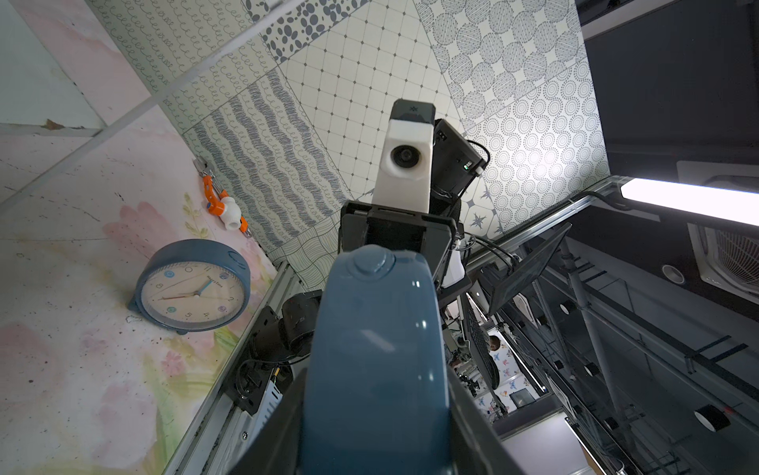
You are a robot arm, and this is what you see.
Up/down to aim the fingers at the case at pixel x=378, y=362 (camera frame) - up
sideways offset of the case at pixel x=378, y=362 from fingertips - right by 0.1 cm
